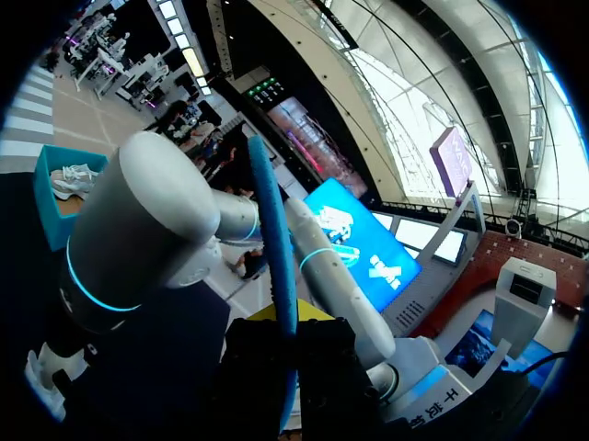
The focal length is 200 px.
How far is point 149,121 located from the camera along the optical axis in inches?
158.26

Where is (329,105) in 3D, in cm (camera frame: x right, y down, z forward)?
(118.2, -381.2, 525.7)

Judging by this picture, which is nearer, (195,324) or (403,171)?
(195,324)

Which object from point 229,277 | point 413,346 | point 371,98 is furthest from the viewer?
point 371,98

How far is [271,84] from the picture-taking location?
560.2cm

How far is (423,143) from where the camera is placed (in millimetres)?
3800

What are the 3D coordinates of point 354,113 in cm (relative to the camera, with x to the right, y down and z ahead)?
(188.4, -339.5, 499.6)

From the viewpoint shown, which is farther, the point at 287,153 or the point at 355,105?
the point at 287,153

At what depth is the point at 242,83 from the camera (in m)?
5.524

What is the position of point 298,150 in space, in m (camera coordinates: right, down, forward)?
(0.202, -2.529, 6.226)

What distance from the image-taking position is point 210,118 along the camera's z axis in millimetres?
5790

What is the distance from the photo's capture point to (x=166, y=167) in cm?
8.6

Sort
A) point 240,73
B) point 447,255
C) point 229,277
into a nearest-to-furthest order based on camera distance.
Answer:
point 447,255 < point 229,277 < point 240,73

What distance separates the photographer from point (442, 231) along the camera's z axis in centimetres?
165.5

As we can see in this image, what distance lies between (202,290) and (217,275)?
192.9 centimetres

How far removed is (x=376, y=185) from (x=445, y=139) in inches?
180.46

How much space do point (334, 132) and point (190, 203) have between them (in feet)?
22.389

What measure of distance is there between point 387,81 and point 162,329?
5940mm

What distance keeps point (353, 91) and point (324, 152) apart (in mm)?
2350

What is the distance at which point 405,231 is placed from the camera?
3252 mm

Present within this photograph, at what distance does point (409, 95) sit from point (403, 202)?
11.042 feet

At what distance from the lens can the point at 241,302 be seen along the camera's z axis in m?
2.712

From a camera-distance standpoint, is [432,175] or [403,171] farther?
[403,171]
